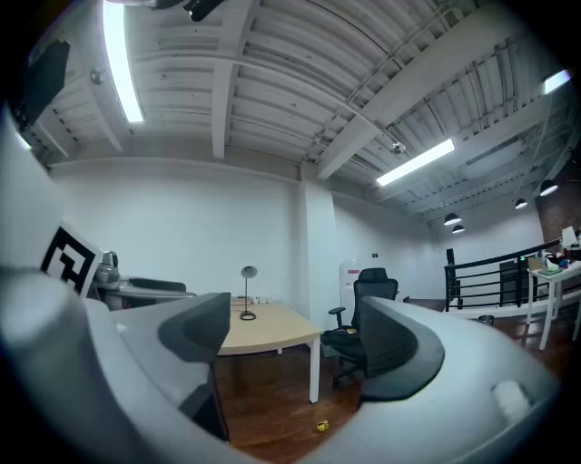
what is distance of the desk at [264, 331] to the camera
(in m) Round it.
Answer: Approximately 0.82m.
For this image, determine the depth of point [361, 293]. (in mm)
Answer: Approximately 1382mm.
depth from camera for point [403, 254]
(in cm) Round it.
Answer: Approximately 318cm.
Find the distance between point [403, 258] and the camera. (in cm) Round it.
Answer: Approximately 313cm.
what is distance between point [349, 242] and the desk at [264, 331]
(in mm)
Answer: Approximately 2097mm.
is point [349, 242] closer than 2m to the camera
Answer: No.
